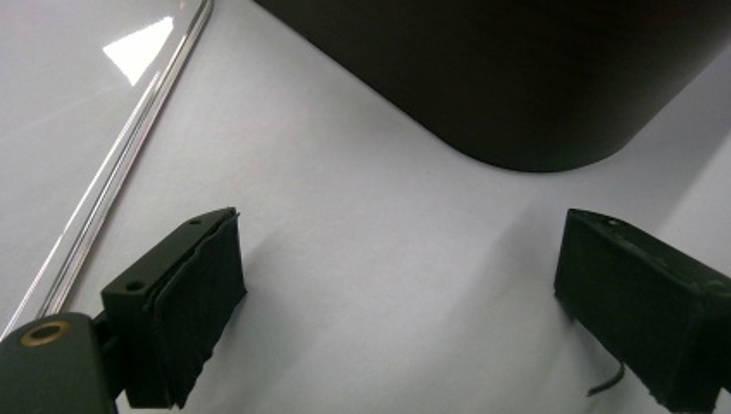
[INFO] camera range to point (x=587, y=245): 78 millimeters
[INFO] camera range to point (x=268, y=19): 150 millimeters
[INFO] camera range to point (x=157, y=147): 121 millimeters
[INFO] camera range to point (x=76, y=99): 132 millimeters
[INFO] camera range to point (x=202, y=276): 71 millimeters
